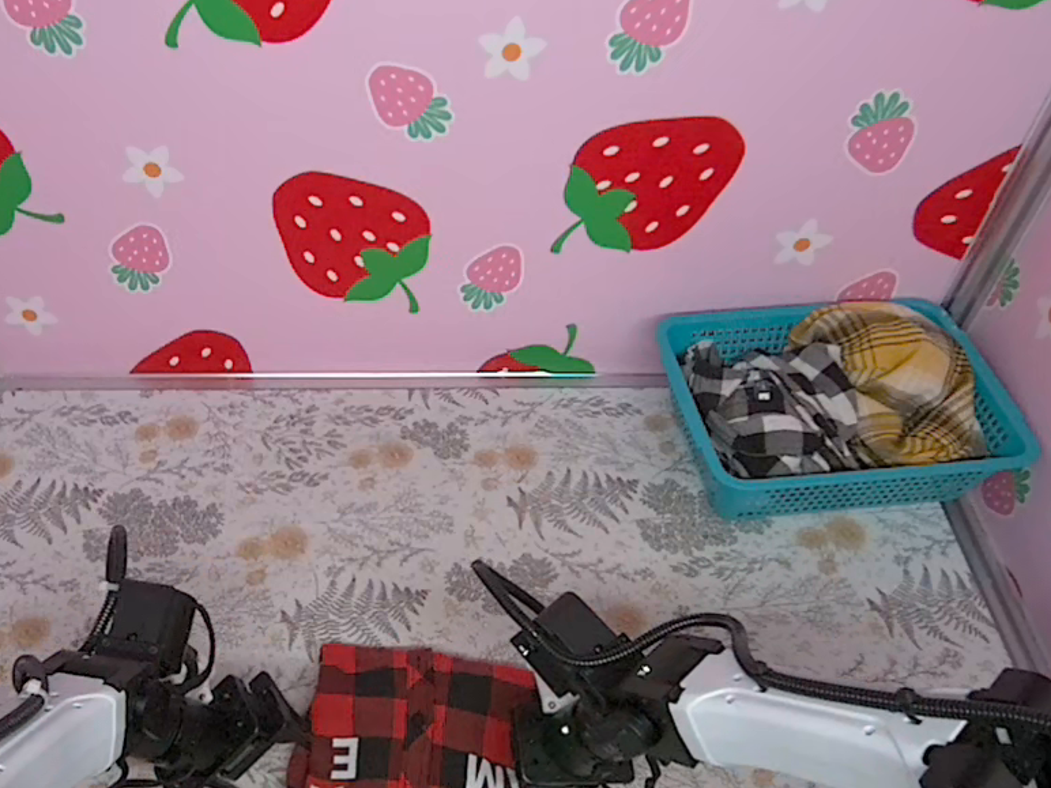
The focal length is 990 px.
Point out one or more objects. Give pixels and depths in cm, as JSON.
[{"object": "yellow plaid shirt", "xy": [916, 380], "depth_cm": 108.1}, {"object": "black white plaid shirt", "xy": [767, 418], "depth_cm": 106.4}, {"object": "teal plastic basket", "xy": [1009, 448], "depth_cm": 106.3}]
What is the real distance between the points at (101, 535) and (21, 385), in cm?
27.5
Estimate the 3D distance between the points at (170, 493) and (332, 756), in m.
0.387
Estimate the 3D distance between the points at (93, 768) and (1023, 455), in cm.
96.7
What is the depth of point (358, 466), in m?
1.154
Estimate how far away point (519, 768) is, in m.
0.799
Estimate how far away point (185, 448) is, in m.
1.172
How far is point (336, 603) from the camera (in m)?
1.036
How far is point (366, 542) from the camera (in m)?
1.083
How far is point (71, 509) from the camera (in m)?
1.113
